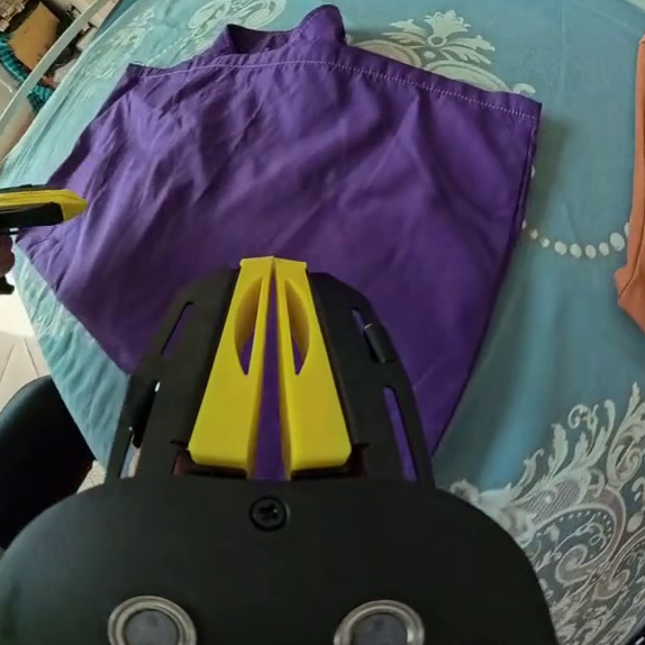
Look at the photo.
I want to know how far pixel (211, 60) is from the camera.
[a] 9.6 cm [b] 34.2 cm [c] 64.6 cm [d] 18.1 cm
[b] 34.2 cm
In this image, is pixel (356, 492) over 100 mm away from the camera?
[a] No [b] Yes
[a] No
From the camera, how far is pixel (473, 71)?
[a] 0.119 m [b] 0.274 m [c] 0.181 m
[b] 0.274 m
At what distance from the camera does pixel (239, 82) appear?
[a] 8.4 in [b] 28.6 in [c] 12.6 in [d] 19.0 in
[c] 12.6 in
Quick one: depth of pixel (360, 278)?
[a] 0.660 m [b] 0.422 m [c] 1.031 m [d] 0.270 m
[d] 0.270 m
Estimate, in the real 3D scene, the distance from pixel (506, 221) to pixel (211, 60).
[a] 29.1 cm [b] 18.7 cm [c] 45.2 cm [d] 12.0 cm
[c] 45.2 cm
